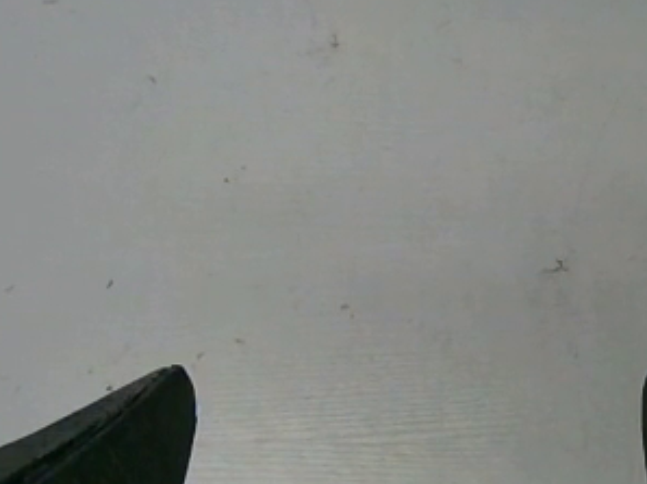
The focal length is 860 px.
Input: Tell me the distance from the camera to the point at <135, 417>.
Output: Approximately 13 cm
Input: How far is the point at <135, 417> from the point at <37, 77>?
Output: Approximately 38 cm
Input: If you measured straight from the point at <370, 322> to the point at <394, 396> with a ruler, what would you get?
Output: Approximately 4 cm
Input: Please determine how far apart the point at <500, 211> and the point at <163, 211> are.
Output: Approximately 17 cm
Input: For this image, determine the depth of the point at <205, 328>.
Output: Approximately 41 cm
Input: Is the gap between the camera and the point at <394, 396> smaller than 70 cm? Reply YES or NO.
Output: YES
